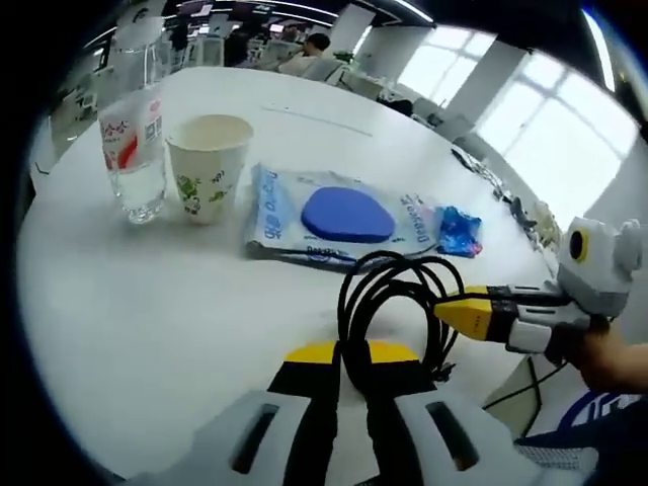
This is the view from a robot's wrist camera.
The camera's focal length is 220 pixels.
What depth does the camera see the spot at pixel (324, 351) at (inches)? 3.6 inches
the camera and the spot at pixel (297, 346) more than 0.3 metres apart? no
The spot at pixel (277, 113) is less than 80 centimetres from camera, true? yes
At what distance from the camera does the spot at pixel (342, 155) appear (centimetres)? 34.6 centimetres
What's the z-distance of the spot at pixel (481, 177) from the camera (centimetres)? 89.5 centimetres
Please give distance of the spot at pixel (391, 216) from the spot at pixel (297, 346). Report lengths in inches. 7.5 inches
